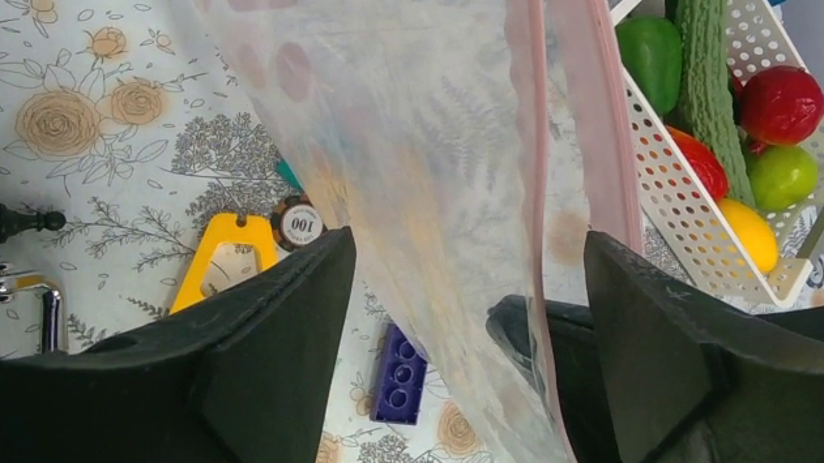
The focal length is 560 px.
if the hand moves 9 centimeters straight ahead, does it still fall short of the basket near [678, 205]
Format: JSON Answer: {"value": true}
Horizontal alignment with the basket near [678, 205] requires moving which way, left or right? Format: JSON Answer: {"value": "right"}
